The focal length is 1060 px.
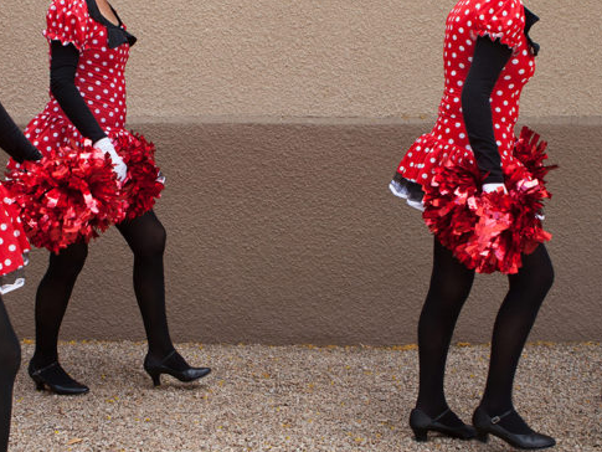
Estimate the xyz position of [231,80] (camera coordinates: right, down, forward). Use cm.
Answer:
(-36, -76, 545)

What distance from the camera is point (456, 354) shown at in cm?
552

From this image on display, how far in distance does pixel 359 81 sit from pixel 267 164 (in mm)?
668

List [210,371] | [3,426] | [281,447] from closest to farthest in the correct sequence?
[3,426] → [281,447] → [210,371]

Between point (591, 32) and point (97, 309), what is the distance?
2.95 meters

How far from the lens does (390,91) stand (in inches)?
219

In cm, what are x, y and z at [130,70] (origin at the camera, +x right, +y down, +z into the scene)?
(-88, -81, 539)

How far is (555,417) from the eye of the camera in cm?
461

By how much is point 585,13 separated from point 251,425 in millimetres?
2857

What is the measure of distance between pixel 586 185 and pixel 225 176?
1849mm

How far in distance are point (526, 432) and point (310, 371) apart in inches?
51.1

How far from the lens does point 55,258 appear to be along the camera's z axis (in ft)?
14.7

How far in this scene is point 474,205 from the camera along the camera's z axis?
12.3ft

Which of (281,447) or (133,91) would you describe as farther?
(133,91)

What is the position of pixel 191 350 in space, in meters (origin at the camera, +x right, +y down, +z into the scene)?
(-0.56, 0.64, 5.41)

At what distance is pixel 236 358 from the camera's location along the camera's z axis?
530 centimetres

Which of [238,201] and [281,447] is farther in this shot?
[238,201]

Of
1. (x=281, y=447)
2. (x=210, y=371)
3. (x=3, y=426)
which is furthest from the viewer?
(x=210, y=371)

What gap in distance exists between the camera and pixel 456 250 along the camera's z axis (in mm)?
3837

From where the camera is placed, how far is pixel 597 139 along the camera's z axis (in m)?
5.53

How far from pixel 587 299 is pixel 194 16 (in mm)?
2514

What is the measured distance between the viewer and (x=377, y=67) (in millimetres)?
5532

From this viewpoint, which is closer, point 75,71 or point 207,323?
point 75,71
